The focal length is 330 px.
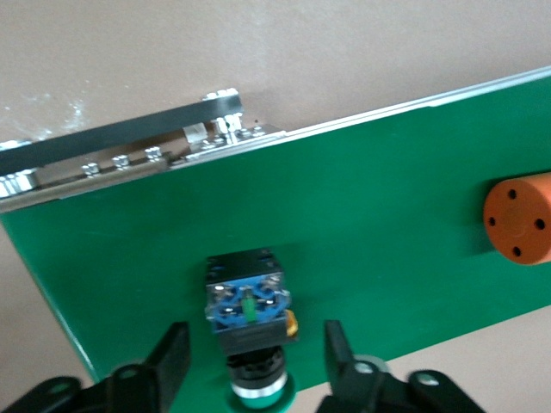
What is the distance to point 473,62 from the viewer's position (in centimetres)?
23.3

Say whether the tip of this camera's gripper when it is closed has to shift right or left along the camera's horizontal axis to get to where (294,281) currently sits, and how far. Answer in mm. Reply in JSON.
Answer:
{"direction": "right", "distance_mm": 19}

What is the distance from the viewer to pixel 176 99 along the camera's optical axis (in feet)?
0.670

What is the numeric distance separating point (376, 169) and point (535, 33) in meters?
0.181

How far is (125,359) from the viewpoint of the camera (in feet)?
0.580

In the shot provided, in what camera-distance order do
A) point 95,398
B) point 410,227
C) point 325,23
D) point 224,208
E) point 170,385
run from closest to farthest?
point 95,398
point 170,385
point 224,208
point 410,227
point 325,23

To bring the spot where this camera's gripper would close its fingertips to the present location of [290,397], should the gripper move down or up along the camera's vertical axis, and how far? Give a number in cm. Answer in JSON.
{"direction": "down", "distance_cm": 3.8}

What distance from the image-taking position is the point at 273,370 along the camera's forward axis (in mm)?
163

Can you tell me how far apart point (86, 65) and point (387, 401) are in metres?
0.220

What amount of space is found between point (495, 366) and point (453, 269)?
224mm

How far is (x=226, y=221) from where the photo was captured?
162 mm

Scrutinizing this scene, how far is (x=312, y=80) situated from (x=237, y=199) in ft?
0.346

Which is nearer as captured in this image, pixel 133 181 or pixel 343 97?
pixel 133 181

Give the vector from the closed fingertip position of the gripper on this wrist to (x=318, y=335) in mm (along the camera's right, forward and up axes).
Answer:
(33, 27, -10)

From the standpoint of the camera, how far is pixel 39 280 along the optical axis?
6.20 inches

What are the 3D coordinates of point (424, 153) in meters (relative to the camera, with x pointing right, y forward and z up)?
(0.075, 0.170, 0.029)

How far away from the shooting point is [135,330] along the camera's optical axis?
0.566ft

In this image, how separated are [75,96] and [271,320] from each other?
0.557ft

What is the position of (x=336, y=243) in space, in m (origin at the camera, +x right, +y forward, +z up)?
(0.031, 0.176, -0.018)

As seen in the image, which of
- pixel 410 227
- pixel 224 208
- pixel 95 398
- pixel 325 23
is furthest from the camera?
pixel 325 23

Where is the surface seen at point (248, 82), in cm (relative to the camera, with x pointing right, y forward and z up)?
(-1.9, 20.9, 8.0)

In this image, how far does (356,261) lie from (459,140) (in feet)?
0.269

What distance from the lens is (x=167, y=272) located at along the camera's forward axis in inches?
6.51

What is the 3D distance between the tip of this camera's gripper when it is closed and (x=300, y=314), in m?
0.031

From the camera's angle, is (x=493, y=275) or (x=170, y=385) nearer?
(x=170, y=385)

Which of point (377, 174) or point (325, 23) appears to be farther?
point (325, 23)

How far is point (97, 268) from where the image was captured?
15.9 centimetres
